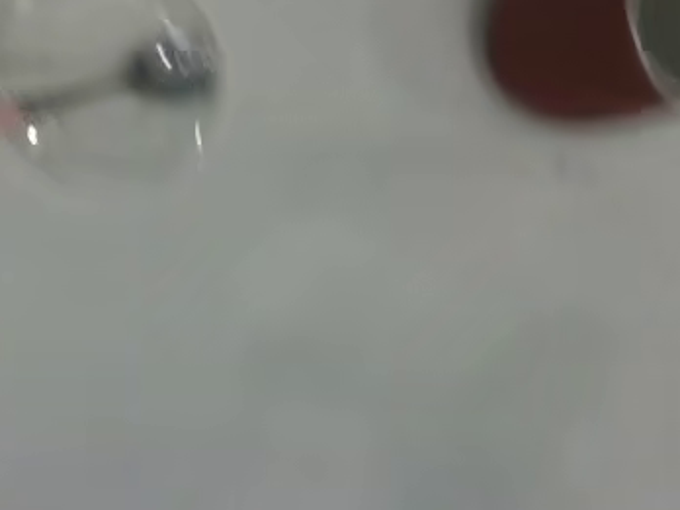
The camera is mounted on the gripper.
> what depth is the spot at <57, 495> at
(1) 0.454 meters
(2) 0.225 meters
(1)
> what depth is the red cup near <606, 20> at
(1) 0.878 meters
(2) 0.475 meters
(2)
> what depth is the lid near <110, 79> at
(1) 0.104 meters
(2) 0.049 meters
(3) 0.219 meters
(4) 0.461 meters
(4)
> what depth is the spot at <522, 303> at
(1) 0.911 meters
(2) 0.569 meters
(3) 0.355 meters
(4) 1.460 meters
(2)
